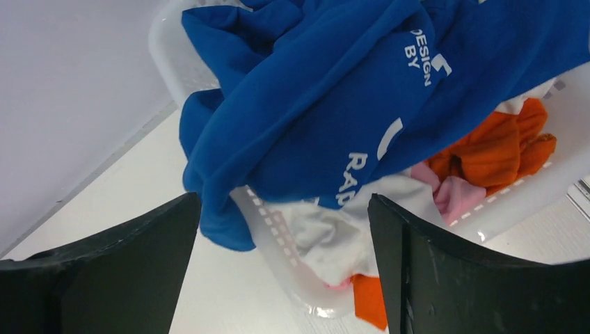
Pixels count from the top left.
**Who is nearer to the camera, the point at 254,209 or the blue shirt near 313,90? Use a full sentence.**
Of the point at 254,209 and the blue shirt near 313,90, the one in front from the camera's view is the blue shirt near 313,90.

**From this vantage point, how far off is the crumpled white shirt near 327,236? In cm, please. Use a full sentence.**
Seen from the camera, the crumpled white shirt near 327,236 lies at a depth of 21.8 cm.

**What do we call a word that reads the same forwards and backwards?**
A word that reads the same both ways is called a palindrome.

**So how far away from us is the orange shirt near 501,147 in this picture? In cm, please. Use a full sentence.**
The camera sees the orange shirt near 501,147 at a depth of 21.5 cm.

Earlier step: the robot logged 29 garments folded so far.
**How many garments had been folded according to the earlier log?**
29 garments

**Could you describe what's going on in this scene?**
A pale container full of crumpled fabric sits on a white surface, with a large blue piece with white lettering on top. Orange, pink and white fabric shows beneath it. Two dark gripper fingers reach in from the bottom of the view.

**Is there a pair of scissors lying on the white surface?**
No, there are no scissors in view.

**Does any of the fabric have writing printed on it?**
Yes, there is printed lettering on some of the fabric.

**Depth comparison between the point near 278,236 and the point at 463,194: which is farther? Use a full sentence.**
Of the point near 278,236 and the point at 463,194, the one farther from the camera is the point near 278,236.

